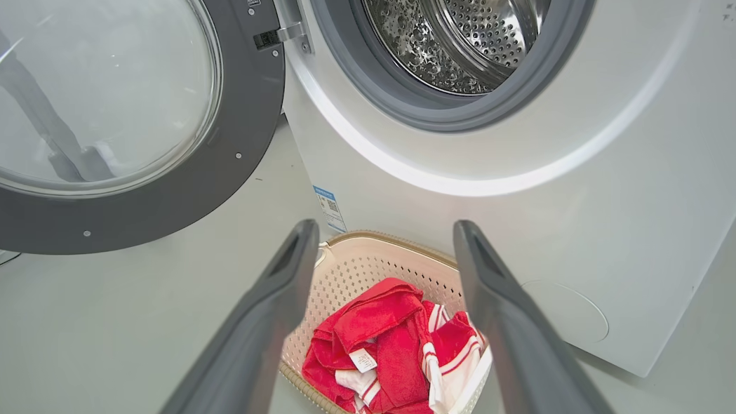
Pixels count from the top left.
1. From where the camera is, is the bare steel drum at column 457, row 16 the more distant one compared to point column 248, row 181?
No
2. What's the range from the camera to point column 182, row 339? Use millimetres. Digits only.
588
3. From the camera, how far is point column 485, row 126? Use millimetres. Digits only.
341
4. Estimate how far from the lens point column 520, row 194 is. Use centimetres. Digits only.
33.4
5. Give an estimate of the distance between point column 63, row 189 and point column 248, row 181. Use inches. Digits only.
25.8
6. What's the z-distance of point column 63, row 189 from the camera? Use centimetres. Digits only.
32.0
